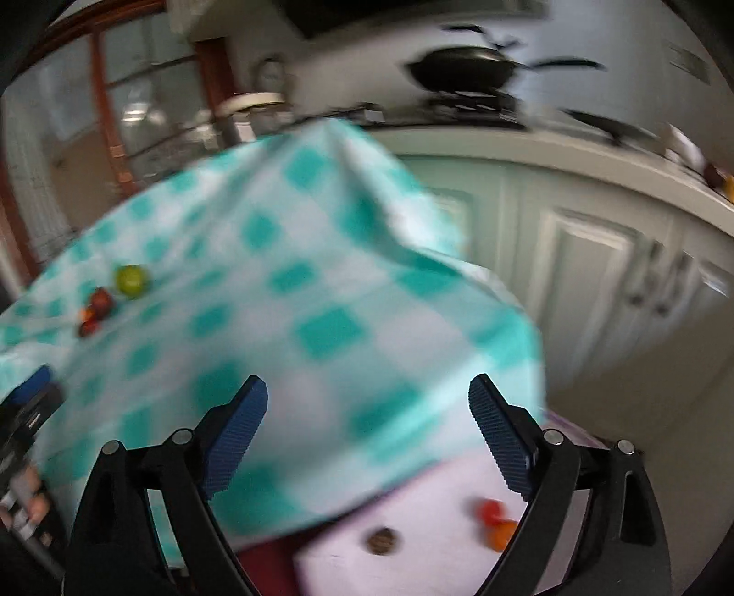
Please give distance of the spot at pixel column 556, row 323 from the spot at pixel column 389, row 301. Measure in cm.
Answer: Approximately 39.5 cm.
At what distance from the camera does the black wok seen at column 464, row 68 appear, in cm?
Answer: Approximately 42.9 cm.
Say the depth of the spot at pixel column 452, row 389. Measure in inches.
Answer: Approximately 7.1 in.
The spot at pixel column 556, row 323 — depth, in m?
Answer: Approximately 0.456 m.
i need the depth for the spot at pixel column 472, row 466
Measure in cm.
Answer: Approximately 28.6 cm.
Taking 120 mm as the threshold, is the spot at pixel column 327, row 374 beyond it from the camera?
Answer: Yes.
